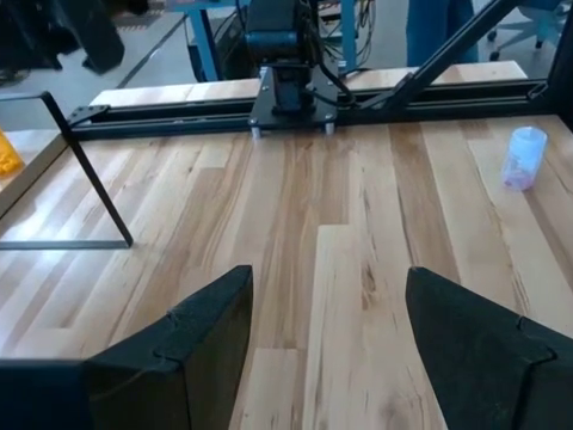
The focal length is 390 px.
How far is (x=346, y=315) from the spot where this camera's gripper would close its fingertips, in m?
0.234

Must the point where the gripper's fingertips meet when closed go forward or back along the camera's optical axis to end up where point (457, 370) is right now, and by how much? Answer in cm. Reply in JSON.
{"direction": "back", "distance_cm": 3.0}

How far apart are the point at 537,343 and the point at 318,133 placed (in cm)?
51.3

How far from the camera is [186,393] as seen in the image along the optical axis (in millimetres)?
58

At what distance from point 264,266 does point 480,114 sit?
14.67 inches

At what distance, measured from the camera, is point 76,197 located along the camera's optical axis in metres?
0.519

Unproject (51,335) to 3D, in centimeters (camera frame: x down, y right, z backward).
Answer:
(11.0, -21.5, -36.0)

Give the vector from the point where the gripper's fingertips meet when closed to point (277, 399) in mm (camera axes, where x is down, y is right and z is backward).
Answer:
(117, -21, -177)

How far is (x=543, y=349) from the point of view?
0.061m

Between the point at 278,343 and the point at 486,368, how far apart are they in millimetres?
266

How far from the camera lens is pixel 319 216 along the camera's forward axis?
0.425 meters

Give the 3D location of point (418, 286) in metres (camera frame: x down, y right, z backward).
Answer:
(0.018, 0.034, -0.097)

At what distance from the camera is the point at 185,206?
0.473 meters

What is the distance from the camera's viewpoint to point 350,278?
14.11 inches

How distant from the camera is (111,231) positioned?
45.8 centimetres

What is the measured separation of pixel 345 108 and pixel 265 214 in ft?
0.710

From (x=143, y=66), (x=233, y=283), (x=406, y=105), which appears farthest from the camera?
(x=143, y=66)

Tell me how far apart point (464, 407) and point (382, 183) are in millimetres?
393

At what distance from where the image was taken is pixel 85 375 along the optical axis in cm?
3.5

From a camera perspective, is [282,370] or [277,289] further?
[277,289]

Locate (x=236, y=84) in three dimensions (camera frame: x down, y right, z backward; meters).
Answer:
(-0.235, -0.088, -0.699)

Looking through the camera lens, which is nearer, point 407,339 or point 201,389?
point 201,389

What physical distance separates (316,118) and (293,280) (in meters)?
0.265

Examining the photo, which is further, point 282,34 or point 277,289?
point 282,34

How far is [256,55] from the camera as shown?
1.670 feet

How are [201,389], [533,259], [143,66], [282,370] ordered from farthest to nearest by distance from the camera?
[143,66] > [533,259] > [282,370] > [201,389]

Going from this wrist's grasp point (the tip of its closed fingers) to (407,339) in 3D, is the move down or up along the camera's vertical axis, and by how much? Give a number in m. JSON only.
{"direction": "down", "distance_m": 0.080}
